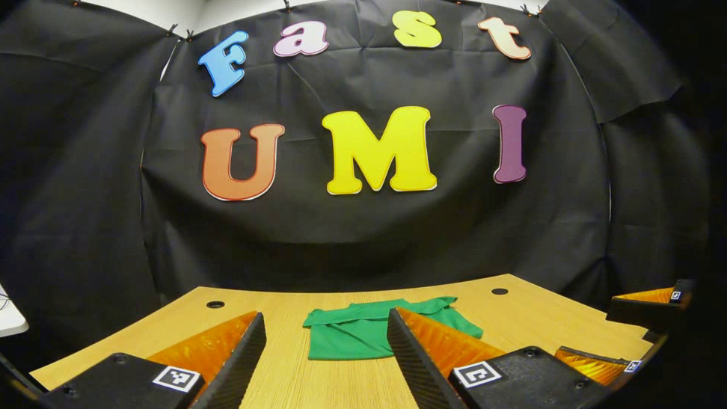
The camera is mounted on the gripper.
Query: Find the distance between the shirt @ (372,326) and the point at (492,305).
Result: around 12.1 inches
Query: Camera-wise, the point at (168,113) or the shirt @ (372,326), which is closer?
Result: the shirt @ (372,326)
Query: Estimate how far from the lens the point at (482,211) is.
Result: around 27.8 inches
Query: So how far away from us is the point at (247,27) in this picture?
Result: around 26.1 inches
